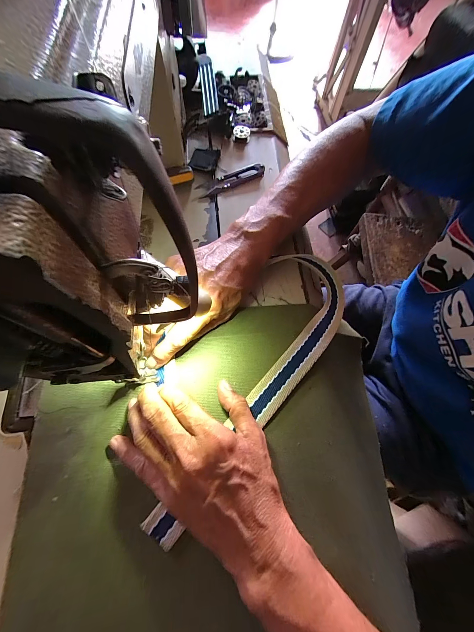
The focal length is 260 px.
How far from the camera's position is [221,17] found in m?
1.847

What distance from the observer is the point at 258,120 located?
39.6cm

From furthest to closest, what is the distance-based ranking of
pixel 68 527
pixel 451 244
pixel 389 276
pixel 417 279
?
pixel 389 276, pixel 417 279, pixel 451 244, pixel 68 527

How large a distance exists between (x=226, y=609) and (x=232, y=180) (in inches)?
17.30

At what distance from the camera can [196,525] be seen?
0.181 meters

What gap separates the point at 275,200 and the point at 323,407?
0.219 m

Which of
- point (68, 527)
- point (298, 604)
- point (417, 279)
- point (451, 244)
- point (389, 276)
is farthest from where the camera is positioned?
point (389, 276)

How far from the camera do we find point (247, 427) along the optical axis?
0.712ft

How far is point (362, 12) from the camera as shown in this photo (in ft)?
3.898

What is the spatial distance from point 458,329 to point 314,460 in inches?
7.48

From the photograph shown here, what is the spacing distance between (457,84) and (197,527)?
425 mm

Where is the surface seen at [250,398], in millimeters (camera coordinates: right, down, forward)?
(13, 79, 245)

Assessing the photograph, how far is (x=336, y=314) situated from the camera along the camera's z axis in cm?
28.2

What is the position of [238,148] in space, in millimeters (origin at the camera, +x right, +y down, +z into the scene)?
(3, -250, 381)

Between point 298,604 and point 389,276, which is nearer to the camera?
point 298,604

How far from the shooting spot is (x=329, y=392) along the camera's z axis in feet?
0.851

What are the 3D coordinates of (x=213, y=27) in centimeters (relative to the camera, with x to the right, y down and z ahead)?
(-16.6, -206.9, 182.9)

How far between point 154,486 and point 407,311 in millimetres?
339

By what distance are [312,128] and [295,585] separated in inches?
83.42

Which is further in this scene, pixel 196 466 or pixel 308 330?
pixel 308 330

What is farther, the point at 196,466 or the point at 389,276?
the point at 389,276

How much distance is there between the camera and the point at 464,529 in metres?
0.576

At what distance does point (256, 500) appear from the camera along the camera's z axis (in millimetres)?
179
